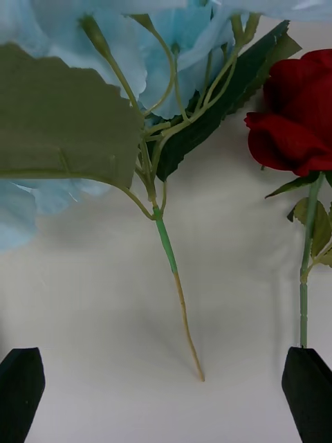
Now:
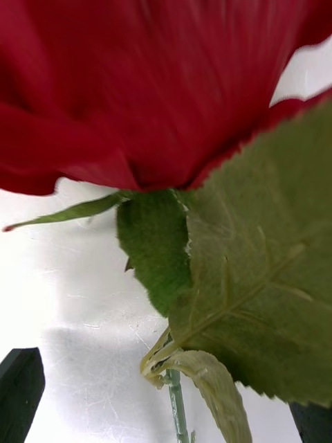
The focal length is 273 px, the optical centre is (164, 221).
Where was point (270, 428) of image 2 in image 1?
out of view
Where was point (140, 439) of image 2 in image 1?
[264, 340]
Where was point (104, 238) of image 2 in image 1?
[263, 208]
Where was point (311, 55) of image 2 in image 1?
out of view
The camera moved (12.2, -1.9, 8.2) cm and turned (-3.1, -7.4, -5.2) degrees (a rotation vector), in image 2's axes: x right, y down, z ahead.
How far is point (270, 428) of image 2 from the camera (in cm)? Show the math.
Same point in image 1: out of view, so can't triangulate
Depth ≈ 14.3 cm
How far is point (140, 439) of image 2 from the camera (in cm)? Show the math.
Same point in image 1: (264, 340)
Lens distortion: too large to triangulate
Depth ≈ 14.7 cm
